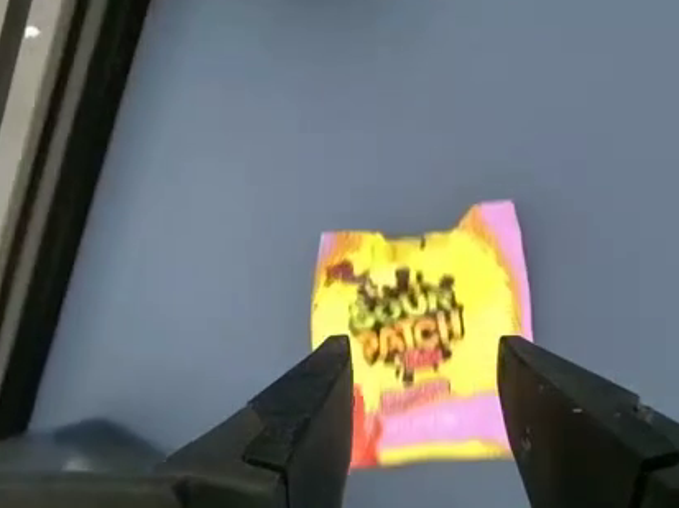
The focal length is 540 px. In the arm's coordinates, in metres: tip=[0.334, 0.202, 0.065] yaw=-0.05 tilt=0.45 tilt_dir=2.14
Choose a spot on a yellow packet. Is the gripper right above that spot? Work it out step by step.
Yellow packet: at (426, 295)
Spot straight below the gripper: (465, 340)
Error right in the image: about -0.011 m
Error up in the image: about 0.013 m
Image right, in the arm's axes = (cos(yaw), sin(yaw)) = (cos(-0.05), sin(-0.05)) = (0.999, -0.050)
Image up, in the arm's axes = (-sin(yaw), cos(yaw)) = (0.050, 0.999)
Move = error right * image right + error up * image up = -0.011 * (0.999, -0.050) + 0.013 * (0.050, 0.999) = (-0.010, 0.014) m
New position = tip + move = (0.334, 0.202) + (-0.010, 0.014) = (0.324, 0.216) m
Length of the move = sqrt((-0.010)^2 + 0.014^2) = 0.017 m
Lined up (within 0.02 m)? 0.017 < 0.02, so yes
